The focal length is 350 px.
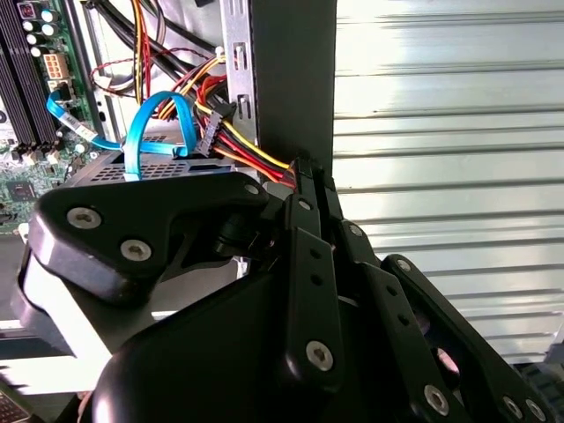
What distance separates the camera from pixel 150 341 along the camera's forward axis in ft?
0.200

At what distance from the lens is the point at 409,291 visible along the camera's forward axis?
0.358 ft

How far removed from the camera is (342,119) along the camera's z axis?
13.33 inches

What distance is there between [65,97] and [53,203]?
0.261 meters

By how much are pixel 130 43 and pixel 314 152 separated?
0.175 m

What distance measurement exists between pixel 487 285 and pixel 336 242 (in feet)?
1.356

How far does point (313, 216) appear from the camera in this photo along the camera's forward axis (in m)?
0.124

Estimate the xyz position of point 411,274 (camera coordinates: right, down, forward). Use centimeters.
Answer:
(4.3, 2.1, 11.5)

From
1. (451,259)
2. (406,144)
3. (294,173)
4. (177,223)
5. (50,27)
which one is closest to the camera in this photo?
(177,223)

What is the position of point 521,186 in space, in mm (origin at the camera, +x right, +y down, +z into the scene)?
(264, -26, 379)

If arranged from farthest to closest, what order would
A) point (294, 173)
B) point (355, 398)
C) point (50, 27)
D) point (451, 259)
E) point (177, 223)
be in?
point (451, 259) > point (50, 27) > point (294, 173) > point (177, 223) > point (355, 398)

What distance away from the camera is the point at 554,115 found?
1.129 ft

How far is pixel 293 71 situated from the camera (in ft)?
0.502

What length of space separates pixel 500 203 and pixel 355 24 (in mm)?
254

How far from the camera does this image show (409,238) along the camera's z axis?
40.6 centimetres

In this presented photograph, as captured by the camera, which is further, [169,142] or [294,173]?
[169,142]

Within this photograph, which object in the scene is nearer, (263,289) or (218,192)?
(263,289)

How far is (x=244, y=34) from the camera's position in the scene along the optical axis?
150mm

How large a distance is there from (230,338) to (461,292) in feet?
1.497

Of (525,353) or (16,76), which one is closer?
(16,76)

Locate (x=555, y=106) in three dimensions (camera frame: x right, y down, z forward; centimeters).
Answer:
(27.1, -10.2, 34.0)

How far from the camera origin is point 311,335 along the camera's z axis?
0.068m

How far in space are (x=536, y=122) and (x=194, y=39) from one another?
338 millimetres
